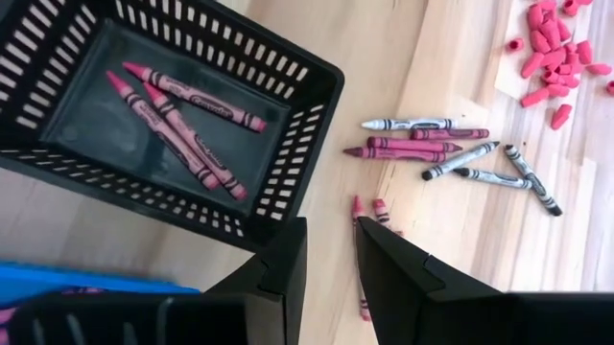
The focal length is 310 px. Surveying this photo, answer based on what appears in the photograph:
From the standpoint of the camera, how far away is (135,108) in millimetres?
184

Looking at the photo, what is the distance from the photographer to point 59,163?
0.499ft

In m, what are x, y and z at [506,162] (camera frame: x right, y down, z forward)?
(0.190, -0.011, 0.291)

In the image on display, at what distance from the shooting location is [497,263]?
279 mm

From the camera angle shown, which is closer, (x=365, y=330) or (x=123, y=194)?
(x=123, y=194)

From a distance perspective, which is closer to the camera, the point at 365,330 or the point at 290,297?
the point at 290,297

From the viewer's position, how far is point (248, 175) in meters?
0.209

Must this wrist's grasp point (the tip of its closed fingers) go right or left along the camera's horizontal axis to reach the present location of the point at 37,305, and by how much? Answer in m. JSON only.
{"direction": "left", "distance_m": 0.041}

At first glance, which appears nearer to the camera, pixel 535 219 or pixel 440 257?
pixel 440 257

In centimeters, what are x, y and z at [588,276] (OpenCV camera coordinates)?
(29.4, 10.6, 31.8)

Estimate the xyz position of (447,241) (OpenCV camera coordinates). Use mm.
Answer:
(121, 56, 262)

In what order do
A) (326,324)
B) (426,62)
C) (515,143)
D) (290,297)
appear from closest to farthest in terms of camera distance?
(290,297), (326,324), (426,62), (515,143)

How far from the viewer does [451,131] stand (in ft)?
0.865

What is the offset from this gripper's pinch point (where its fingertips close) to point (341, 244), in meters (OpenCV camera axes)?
(0.016, 0.033, 0.120)

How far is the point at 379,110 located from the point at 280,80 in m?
0.091

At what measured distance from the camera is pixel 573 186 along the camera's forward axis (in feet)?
1.051

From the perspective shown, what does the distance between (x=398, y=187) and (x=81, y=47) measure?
0.762ft

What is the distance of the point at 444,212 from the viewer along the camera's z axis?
26.3 centimetres

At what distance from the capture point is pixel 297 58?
0.176 metres

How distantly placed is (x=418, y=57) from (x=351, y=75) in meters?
0.069

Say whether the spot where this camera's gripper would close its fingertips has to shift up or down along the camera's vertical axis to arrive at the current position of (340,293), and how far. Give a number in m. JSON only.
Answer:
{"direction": "down", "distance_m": 0.069}

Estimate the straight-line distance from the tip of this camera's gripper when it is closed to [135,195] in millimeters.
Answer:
104

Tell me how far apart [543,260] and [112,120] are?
0.383 meters

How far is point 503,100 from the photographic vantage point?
0.295m

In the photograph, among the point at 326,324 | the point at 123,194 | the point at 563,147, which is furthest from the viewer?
the point at 563,147

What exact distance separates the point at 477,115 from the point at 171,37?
26.0cm

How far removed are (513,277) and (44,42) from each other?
1.261 ft
